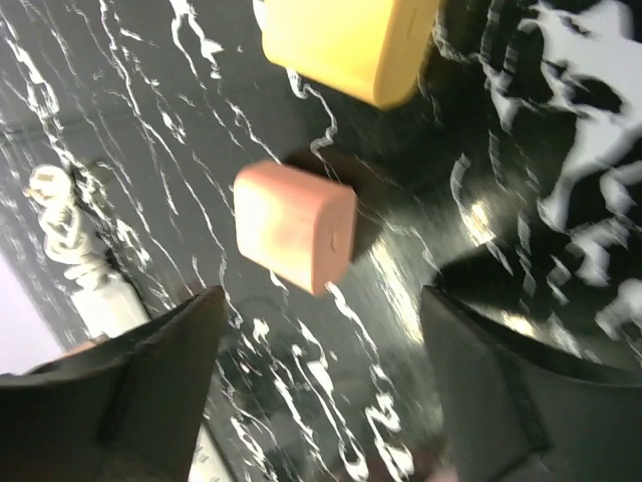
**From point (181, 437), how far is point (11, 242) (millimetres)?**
654 mm

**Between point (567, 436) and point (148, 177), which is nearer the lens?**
point (567, 436)

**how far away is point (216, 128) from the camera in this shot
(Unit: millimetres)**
191 mm

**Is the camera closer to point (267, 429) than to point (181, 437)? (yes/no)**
no

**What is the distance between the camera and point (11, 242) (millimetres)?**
588 mm

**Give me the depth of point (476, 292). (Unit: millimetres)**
141 mm

